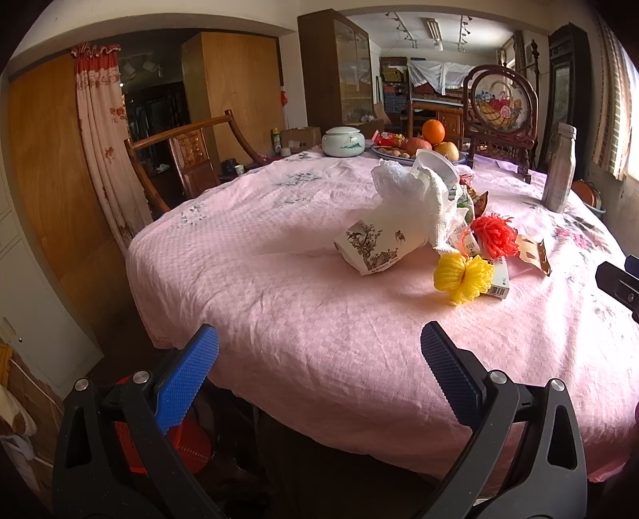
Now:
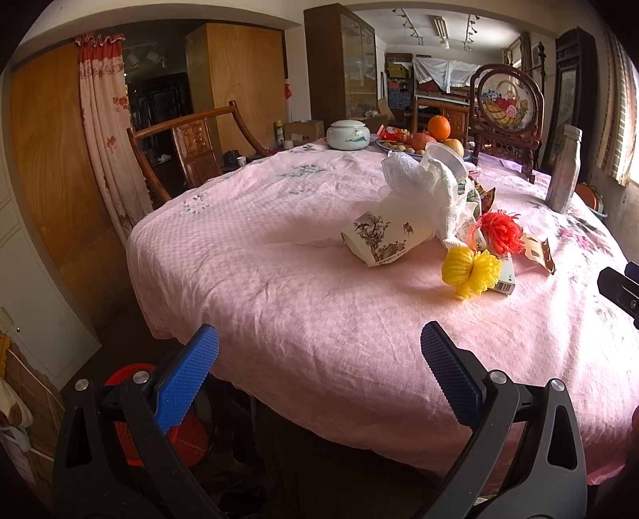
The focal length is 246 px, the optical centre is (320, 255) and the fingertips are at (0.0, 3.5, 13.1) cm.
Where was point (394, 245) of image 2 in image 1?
[386, 253]
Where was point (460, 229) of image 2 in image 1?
[452, 235]
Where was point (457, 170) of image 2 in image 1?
[447, 176]
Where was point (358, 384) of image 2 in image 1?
[351, 391]
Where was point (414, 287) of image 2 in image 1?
[407, 294]
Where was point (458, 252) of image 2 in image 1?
[449, 258]
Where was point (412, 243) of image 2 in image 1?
[405, 250]
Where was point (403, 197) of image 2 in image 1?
[394, 205]
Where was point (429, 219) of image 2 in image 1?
[420, 227]
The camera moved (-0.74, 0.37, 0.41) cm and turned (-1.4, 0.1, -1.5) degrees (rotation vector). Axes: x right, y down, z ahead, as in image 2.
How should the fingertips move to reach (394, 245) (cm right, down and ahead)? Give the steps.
Match in image 1: (386, 253)
Lens distortion: small
With the camera's turn undone = (386, 253) rotated by (1.4, -0.1, 1.5) degrees = (386, 249)
Parallax in x = 386 - 394 = -8 px, too small to triangulate
Depth ≈ 23.2 cm
Right of the camera ≈ 7.3 cm
Down from the camera ≈ -0.9 cm
Offset = (right, down, depth) - fingertips = (7.3, -0.9, 23.2) - (0.0, 3.5, 13.1) = (7.3, -4.4, 10.1) cm
Between the fingers? no
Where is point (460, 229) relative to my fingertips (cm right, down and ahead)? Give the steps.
Match in image 1: (452, 235)
Lens distortion: too large to triangulate
Depth ≈ 20.2 cm
Right of the camera ≈ 13.1 cm
Down from the camera ≈ -2.4 cm
Offset = (right, down, depth) - fingertips = (13.1, -2.4, 20.2) - (0.0, 3.5, 13.1) = (13.1, -5.9, 7.1) cm
Between the fingers? no
